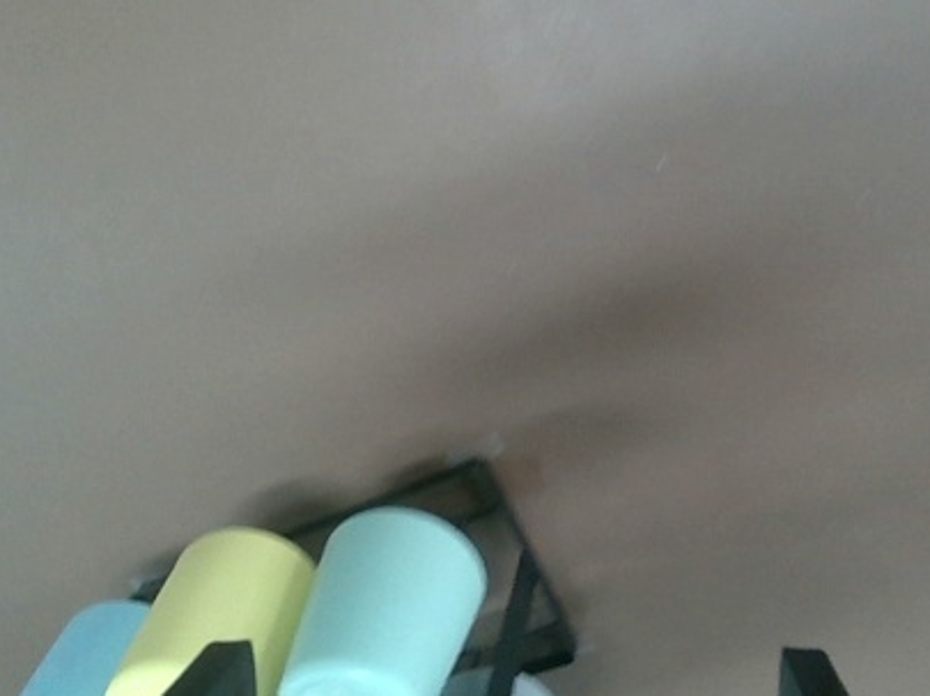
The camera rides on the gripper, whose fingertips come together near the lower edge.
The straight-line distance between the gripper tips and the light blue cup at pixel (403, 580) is 8 inches.
